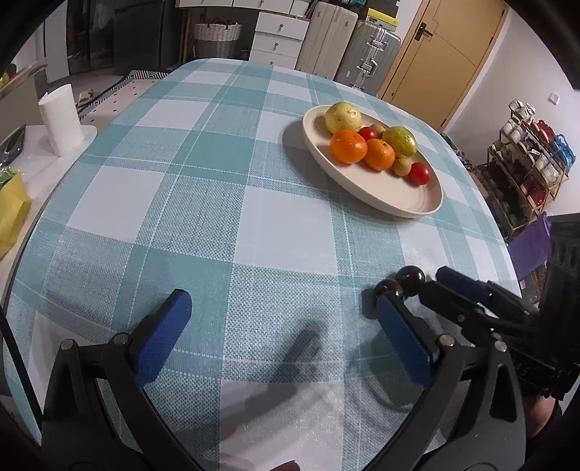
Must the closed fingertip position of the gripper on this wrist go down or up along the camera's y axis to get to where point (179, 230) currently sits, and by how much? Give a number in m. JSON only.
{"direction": "up", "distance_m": 0.032}

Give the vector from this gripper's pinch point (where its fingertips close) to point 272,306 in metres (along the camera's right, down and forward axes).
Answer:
(-0.008, 0.022, 0.021)

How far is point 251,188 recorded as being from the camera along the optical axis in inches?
8.25

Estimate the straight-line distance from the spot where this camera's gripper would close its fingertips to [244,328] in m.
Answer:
0.04

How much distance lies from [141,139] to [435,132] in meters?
0.76

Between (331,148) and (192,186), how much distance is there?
0.17m

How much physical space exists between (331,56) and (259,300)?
6.173 ft

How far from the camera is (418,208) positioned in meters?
0.26

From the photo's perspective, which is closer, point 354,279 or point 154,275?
point 154,275

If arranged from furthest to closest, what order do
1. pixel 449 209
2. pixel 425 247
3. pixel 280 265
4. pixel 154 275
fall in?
pixel 449 209
pixel 425 247
pixel 280 265
pixel 154 275

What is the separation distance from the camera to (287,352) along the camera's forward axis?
0.443 ft

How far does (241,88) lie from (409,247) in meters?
0.37

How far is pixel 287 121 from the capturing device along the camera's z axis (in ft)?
0.98

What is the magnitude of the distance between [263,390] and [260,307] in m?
0.06

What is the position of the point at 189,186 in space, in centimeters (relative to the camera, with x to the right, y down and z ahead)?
(-8.8, -3.7, 19.2)

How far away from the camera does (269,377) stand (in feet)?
0.40

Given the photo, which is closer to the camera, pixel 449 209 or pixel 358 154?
pixel 358 154

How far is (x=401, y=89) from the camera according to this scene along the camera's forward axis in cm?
185.6

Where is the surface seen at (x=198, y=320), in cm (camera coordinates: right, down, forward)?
(-5.7, 6.3, 13.3)

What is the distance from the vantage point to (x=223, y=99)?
0.30 m

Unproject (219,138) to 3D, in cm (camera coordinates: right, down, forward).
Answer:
(-7.6, -10.5, 24.3)

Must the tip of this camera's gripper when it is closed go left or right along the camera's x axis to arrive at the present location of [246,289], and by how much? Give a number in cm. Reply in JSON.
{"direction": "left", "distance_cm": 2.7}

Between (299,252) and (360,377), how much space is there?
11.4cm

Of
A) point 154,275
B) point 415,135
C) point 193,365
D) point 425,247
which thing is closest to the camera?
point 193,365

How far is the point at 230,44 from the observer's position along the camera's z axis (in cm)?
134.7

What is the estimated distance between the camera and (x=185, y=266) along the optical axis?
15.1cm

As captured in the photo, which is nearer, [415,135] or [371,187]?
[371,187]
